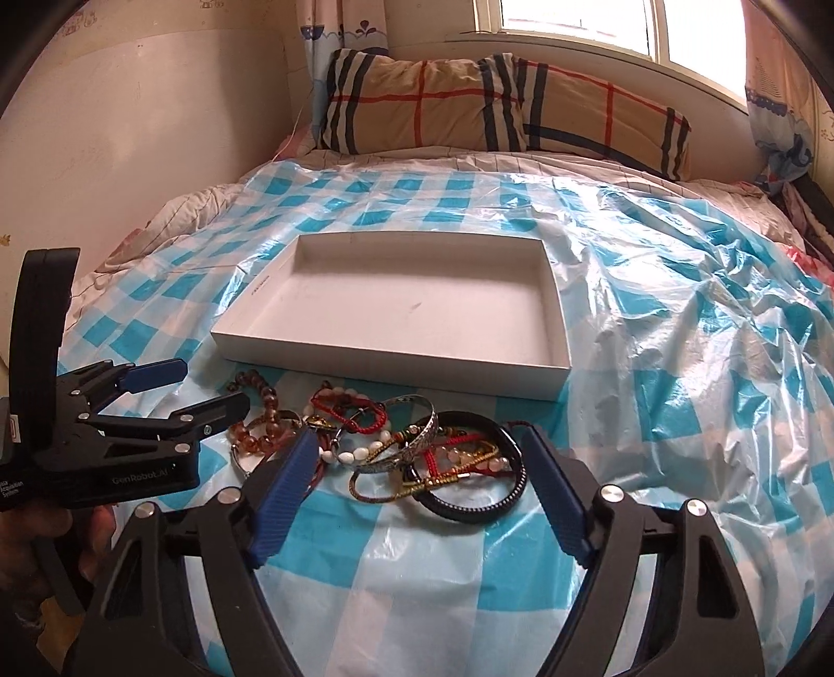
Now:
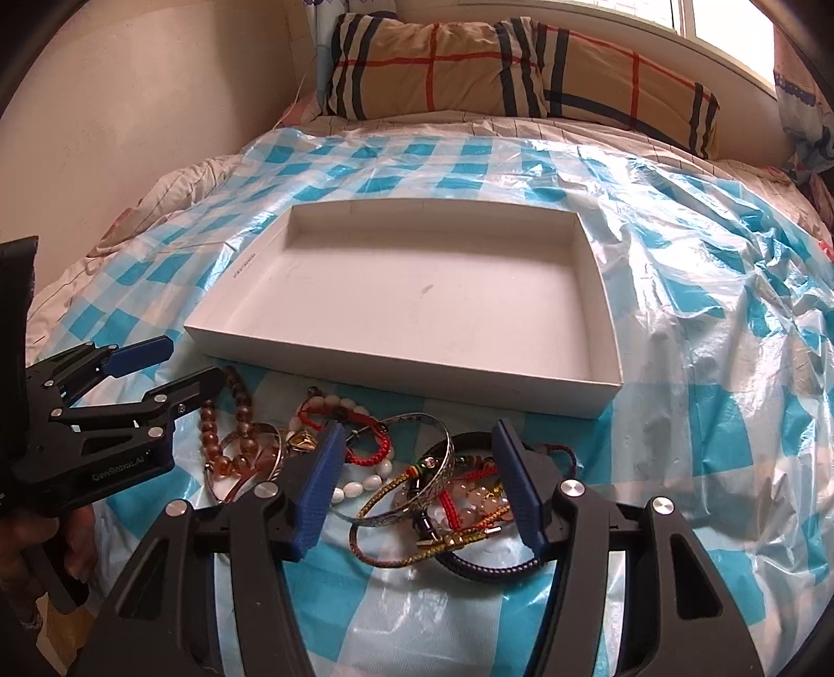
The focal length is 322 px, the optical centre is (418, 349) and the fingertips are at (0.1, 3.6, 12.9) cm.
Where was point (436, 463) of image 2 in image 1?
[419, 429]
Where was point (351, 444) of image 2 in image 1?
[356, 419]
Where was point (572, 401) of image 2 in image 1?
[533, 383]
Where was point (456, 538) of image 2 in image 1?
[433, 480]
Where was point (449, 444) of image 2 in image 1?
[432, 418]
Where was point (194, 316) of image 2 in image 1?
[218, 325]
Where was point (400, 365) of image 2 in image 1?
[396, 358]
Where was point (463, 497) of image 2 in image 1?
[444, 455]
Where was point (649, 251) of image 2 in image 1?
[607, 268]
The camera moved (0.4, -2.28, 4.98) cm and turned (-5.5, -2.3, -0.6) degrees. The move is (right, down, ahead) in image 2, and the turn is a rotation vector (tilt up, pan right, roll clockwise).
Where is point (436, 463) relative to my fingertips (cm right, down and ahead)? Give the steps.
Match in image 1: (419, 429)
Lens distortion: small
Without the rotation = (419, 429) rotated by (5.5, 2.3, 0.6) degrees = (431, 397)
Shift in y = 397 - 463 = -66 px
Pixels from centre = 397 - 349 = 48 px
Depth = (focal length * move down - pixels from centre * move ahead) / shift = (322 * (-2.28) - 48 * 4.98) / (-66) = (-734.16 - 239.04) / (-66) = -973.2 / (-66) = 14.7 cm
Right of the camera ≈ 0.9 cm
Down from the camera ≈ 5.5 cm
From the fingertips = (right, down, depth) - fingertips = (0.9, 5.5, 14.7) - (0.1, 3.6, 12.9) = (0.8, 1.9, 1.8) cm
Is that point where the fingertips would close? no
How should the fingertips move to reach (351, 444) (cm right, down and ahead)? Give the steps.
Match in image 1: (356, 419)
Lens distortion: small
Without the rotation = (356, 419) rotated by (5.5, 2.3, 0.6) degrees = (370, 386)
Shift in y = 386 - 444 = -58 px
Pixels from centre = 386 - 349 = 37 px
Depth = (focal length * move down - pixels from centre * move ahead) / shift = (322 * (-2.28) - 37 * 4.98) / (-58) = (-734.16 - 184.26) / (-58) = -918.42 / (-58) = 15.8 cm
Right of the camera ≈ -3.5 cm
Down from the camera ≈ 4.9 cm
From the fingertips = (right, down, depth) - fingertips = (-3.5, 4.9, 15.8) - (0.1, 3.6, 12.9) = (-3.6, 1.3, 2.9) cm
Is that point where the fingertips would close? no
